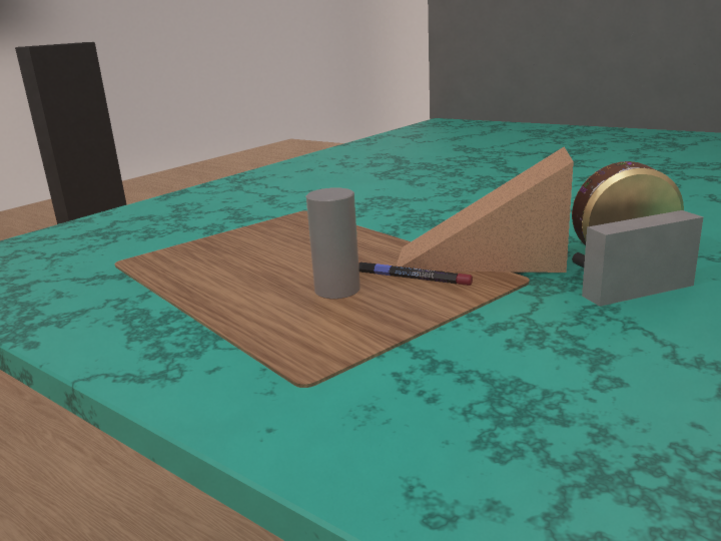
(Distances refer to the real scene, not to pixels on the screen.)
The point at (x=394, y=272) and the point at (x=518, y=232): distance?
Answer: 11 cm
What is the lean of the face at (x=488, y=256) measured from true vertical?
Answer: 0 degrees
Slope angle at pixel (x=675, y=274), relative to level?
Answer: 90 degrees
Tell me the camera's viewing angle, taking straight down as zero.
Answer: 69 degrees
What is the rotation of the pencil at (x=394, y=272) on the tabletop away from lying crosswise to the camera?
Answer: 26 degrees
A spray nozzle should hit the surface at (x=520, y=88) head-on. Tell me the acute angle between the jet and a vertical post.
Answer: 90 degrees
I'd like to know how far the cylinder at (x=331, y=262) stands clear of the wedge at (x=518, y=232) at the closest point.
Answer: 4 cm
